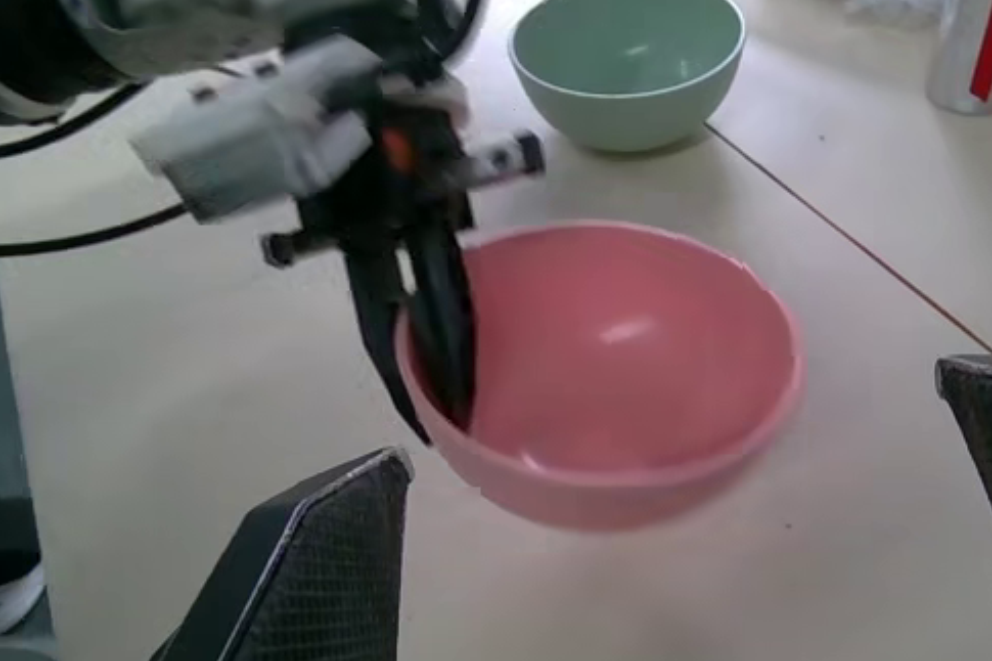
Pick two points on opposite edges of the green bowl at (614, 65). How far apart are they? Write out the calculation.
Physical span ~ 12.8 cm
Edges: (514, 65), (737, 65)
Span in the image = 737 - 514 = 223 px
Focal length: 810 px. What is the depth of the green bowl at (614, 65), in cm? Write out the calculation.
Depth = focal length * physical span / span in the image = 810 * 12.8 / 223 = 46.5 cm
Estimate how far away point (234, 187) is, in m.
0.191
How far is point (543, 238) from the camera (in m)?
0.276
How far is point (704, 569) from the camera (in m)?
0.286
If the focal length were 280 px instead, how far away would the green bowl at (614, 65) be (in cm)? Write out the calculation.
Depth = focal length * physical span / span in the image = 280 * 12.8 / 223 = 16.1 cm
